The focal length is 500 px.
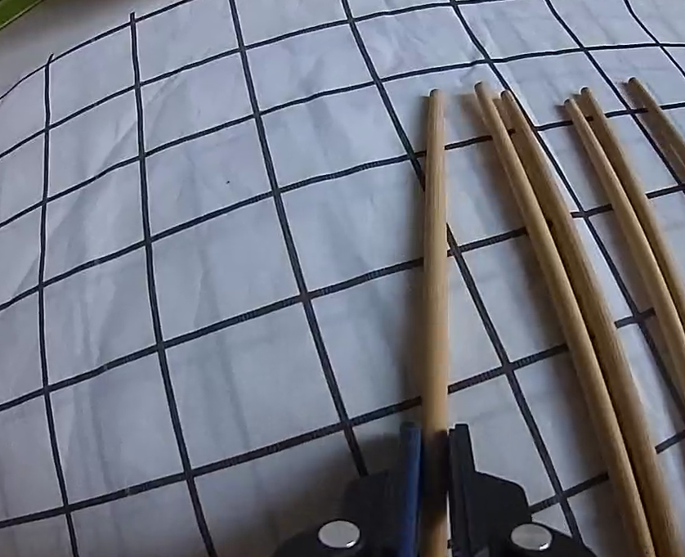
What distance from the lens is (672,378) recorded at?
4.86 inches

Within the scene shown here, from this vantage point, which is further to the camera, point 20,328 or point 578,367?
point 20,328

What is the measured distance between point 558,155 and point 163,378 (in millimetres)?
149

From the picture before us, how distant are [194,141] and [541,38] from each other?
5.93 inches

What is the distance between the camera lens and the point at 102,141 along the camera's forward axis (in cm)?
18.5

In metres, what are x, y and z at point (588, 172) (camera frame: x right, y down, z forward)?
(0.084, -0.038, 0.157)

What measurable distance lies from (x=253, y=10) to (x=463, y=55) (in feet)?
0.305

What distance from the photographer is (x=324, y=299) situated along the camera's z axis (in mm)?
146

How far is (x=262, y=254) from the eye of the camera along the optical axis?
0.154 m

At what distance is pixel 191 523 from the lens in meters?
0.122

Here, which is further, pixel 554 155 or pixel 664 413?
pixel 554 155

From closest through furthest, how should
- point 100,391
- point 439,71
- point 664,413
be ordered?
1. point 664,413
2. point 100,391
3. point 439,71

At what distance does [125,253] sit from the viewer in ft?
0.530

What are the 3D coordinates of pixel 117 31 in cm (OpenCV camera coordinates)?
(-10.9, -11.4, 19.7)

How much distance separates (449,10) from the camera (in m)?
0.196

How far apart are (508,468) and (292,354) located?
0.067 m

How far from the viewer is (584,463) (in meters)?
0.117
